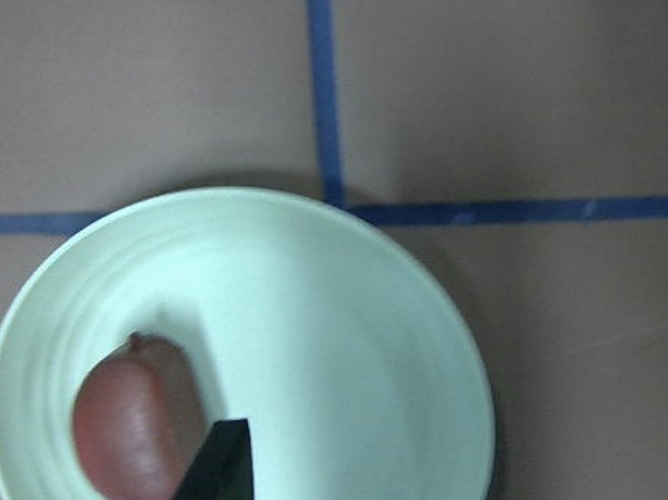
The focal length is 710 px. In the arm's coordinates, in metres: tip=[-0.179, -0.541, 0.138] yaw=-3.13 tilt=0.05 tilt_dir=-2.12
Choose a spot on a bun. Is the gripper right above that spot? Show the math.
Bun: at (130, 433)
Where the gripper would land: (434, 305)
Error right in the picture ≈ -0.114 m
Error up in the picture ≈ -0.041 m
Picture right, in the arm's axes = (cos(yaw), sin(yaw)) = (cos(-3.13), sin(-3.13)) = (-1.000, -0.012)
Picture up, in the arm's axes = (-sin(yaw), cos(yaw)) = (0.012, -1.000)
Move = error right × picture right + error up × picture up = -0.114 × (-1.000, -0.012) + (-0.041) × (0.012, -1.000) = (0.114, 0.042) m
New position = tip + move = (-0.179, -0.541) + (0.114, 0.042) = (-0.065, -0.499) m
Length of the move = √(0.114² + 0.042²) = 0.121 m
Lined up (within 0.02 m)? 0.121 ≥ 0.02, so no
